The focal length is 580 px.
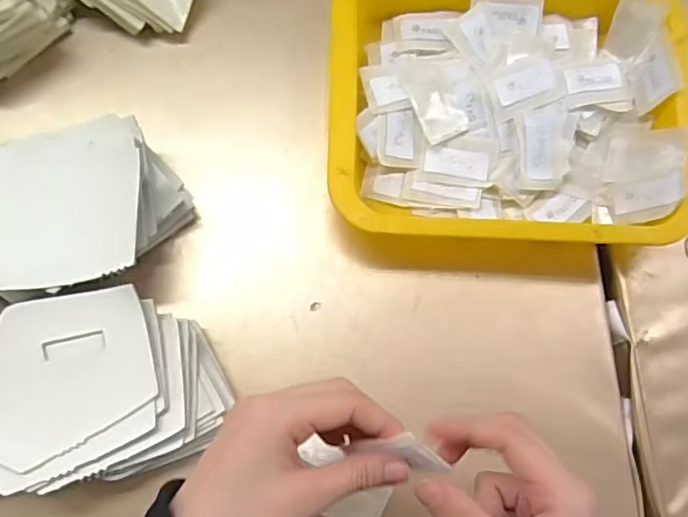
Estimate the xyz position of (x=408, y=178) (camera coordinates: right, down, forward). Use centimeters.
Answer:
(4.8, -5.5, 42.2)

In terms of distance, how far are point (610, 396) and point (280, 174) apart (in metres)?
0.286

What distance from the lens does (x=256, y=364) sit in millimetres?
395

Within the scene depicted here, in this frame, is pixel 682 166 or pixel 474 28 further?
pixel 474 28

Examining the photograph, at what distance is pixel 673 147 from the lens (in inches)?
15.54

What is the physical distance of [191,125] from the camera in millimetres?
442

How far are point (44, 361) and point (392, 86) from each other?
28.3cm

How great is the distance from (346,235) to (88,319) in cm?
17.5

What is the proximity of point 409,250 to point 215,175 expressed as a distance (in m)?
0.148

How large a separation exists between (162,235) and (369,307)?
5.79 inches

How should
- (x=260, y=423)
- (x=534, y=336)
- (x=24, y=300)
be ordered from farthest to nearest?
(x=534, y=336), (x=24, y=300), (x=260, y=423)

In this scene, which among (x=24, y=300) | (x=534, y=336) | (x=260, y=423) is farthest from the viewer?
(x=534, y=336)

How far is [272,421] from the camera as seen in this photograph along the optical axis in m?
0.258

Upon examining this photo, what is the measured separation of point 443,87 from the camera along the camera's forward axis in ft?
1.390

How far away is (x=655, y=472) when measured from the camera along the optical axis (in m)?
0.375

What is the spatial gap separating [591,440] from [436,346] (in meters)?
0.130

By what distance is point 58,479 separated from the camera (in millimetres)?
337

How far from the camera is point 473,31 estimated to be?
17.21 inches

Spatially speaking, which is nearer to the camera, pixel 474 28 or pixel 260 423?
pixel 260 423

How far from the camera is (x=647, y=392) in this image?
390mm

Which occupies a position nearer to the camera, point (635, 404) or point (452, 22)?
point (635, 404)

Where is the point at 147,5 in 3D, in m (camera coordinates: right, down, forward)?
(-0.130, -0.167, 0.436)

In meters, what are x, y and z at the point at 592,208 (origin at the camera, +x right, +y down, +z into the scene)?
(0.183, -0.035, 0.421)
